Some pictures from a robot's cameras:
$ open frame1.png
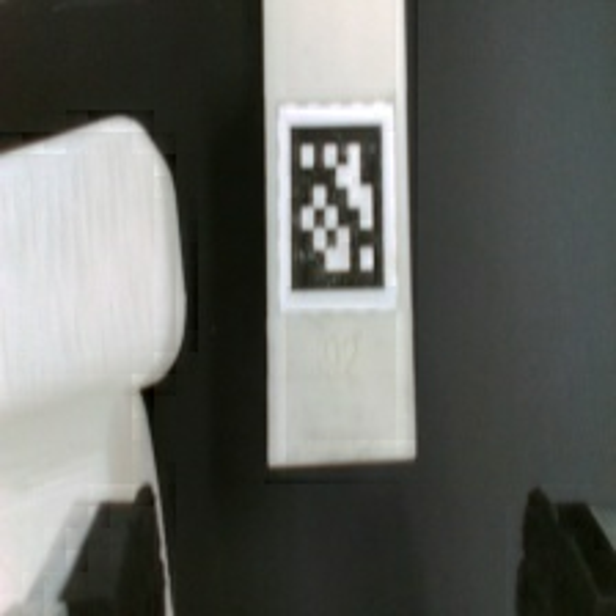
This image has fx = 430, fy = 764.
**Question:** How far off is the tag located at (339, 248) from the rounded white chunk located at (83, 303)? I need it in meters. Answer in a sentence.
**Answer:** It comes to 0.058 m.

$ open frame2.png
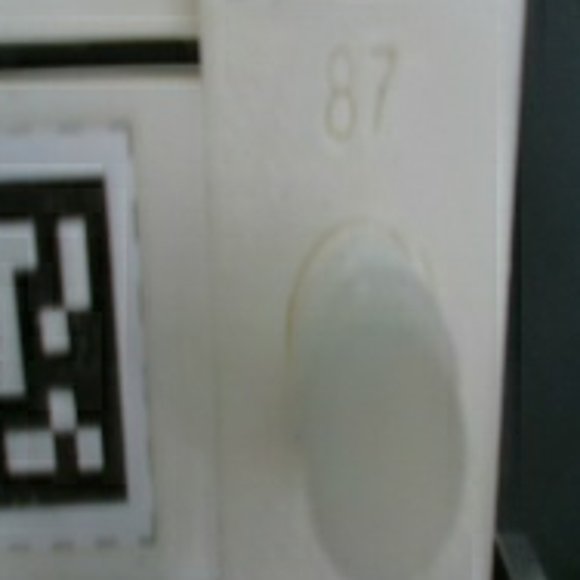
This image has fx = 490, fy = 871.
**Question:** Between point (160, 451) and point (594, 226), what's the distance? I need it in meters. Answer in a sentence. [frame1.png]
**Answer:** They're about 0.126 m apart.

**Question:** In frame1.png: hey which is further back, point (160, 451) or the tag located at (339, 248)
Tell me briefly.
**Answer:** Probably point (160, 451).

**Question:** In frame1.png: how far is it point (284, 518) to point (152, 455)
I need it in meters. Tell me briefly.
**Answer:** Estimated: 0.036 m.

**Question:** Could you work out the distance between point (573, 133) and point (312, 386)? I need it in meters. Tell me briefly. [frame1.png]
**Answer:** Close to 0.090 m.

